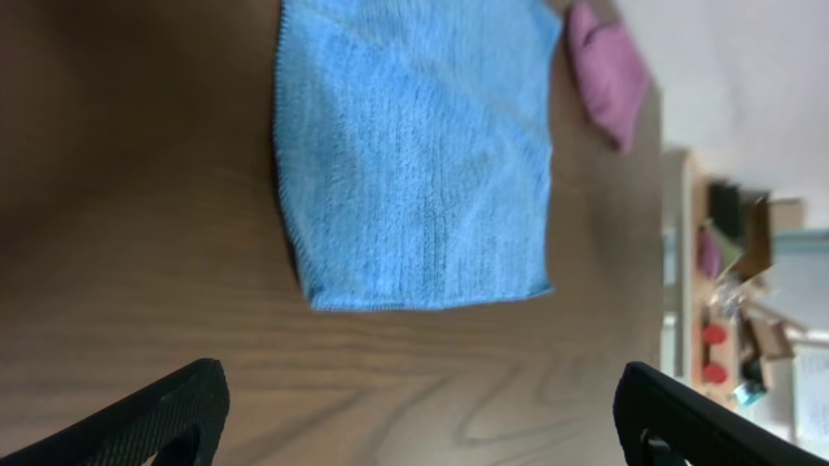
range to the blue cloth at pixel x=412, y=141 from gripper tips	208 millimetres
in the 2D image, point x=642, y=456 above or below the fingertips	below
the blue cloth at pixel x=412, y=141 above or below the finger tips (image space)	above
